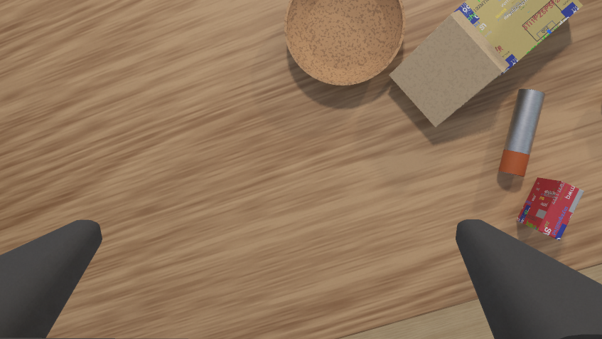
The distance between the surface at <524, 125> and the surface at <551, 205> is 7 centimeters.
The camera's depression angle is 82 deg.
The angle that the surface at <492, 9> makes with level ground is 0 deg.
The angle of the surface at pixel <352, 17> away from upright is 90 deg.
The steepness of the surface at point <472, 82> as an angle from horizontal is 32 deg.
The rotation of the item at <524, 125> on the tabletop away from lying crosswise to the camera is 77 deg.
